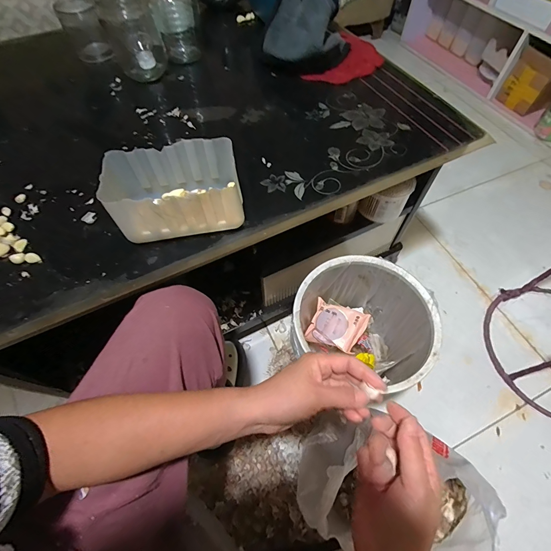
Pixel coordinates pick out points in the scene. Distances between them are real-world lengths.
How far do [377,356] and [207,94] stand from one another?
0.821 m

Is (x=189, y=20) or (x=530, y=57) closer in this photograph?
(x=189, y=20)

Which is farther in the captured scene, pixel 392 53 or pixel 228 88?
pixel 392 53

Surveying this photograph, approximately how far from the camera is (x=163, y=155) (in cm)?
41.5

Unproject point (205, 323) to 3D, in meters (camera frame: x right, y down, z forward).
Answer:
(-0.086, 0.059, 0.378)

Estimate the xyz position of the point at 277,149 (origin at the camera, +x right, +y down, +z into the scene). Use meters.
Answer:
(0.004, -0.216, 0.527)

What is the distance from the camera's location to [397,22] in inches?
72.31

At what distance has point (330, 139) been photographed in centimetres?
54.1

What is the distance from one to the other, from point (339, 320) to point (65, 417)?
1.546 feet

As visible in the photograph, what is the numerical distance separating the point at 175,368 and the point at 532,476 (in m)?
0.825

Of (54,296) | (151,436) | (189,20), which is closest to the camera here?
(151,436)

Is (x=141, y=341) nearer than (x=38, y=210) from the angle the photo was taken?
Yes

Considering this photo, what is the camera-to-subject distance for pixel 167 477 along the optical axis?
0.363m

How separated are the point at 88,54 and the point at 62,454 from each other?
0.797 m

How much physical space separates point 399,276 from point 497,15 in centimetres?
149.3

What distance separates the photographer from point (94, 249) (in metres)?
0.430

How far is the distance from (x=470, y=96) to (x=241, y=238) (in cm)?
157.6

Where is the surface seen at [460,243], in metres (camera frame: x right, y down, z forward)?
(0.599, -0.104, 0.998)

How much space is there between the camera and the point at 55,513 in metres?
0.306

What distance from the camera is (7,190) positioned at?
19.45 inches

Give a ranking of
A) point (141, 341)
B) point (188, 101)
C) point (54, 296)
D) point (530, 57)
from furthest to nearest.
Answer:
point (530, 57), point (188, 101), point (54, 296), point (141, 341)

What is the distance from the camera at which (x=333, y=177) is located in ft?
1.621

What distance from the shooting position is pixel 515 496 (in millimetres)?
662
